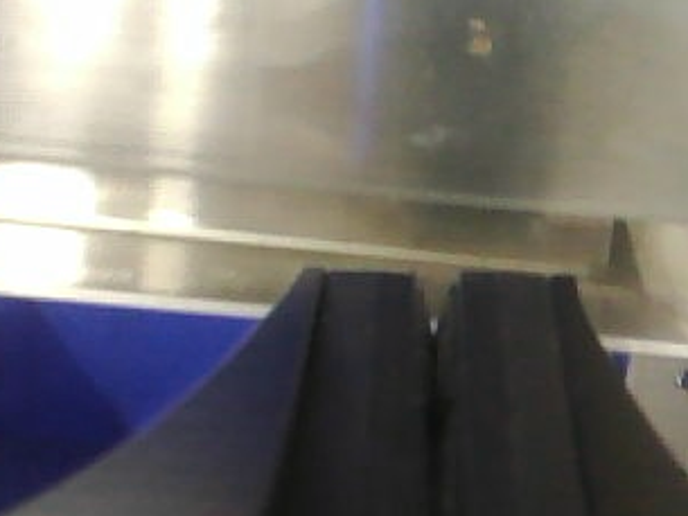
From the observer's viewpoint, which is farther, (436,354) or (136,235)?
(136,235)

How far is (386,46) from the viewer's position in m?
0.227

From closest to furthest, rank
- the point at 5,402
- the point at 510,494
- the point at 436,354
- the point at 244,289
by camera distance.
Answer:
1. the point at 510,494
2. the point at 436,354
3. the point at 244,289
4. the point at 5,402

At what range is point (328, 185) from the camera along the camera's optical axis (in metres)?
0.240

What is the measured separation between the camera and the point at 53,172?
248 millimetres

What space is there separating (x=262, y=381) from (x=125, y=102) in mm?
150

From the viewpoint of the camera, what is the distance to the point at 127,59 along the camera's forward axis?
0.232 meters

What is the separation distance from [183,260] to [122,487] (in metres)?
0.181

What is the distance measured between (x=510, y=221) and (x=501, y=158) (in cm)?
2.3

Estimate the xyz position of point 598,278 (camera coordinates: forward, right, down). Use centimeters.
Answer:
(26.2, 6.0, 0.5)

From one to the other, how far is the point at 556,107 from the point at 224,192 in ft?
0.264

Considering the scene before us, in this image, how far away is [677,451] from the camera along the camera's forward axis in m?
0.450

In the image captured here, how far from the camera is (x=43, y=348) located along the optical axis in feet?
2.972

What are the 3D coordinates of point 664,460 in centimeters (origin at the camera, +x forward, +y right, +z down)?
(9.1, 2.6, 1.6)

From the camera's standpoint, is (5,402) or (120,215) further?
(5,402)

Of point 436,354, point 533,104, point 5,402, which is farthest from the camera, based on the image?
point 5,402

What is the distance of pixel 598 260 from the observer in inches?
10.28

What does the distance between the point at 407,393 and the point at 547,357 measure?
0.016 m

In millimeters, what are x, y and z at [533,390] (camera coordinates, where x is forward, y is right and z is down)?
(100, 17, 12)

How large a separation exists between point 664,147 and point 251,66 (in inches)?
3.47

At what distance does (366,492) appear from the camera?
0.279 ft

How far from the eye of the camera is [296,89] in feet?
0.760

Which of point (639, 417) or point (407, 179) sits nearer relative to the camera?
point (639, 417)
